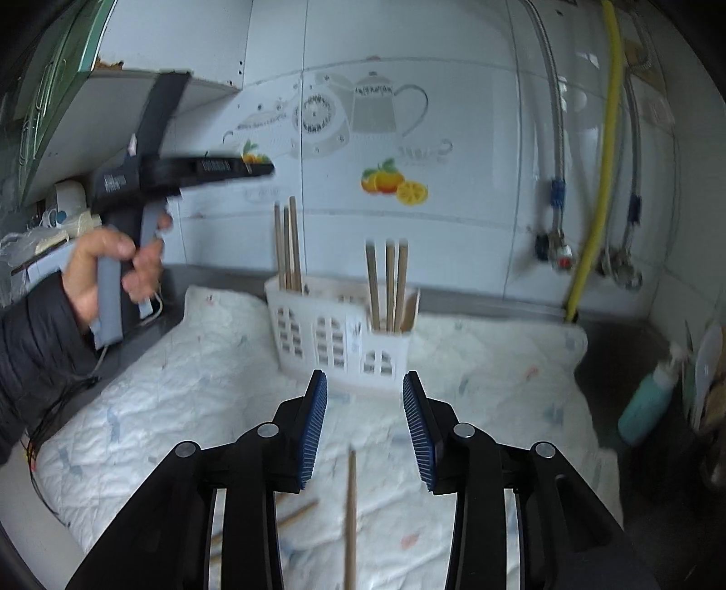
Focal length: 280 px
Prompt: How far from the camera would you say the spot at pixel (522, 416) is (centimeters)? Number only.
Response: 31.6

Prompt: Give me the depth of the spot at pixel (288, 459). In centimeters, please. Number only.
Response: 7.0

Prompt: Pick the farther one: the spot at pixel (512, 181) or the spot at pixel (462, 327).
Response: spot at pixel (462, 327)

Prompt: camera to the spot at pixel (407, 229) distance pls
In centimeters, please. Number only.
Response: 40.1

